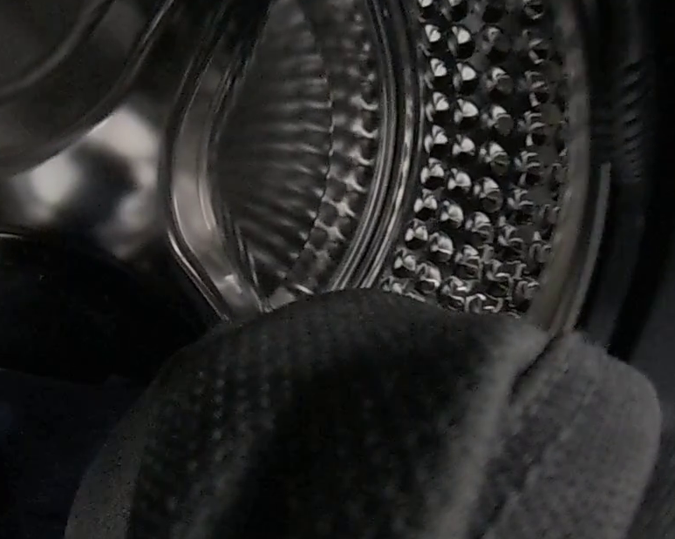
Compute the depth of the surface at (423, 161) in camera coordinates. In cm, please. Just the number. 37.9
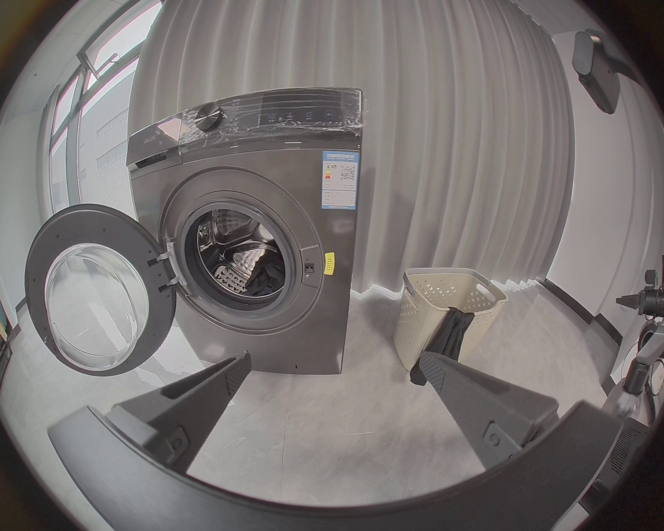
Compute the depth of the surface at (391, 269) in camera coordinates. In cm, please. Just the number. 107.1
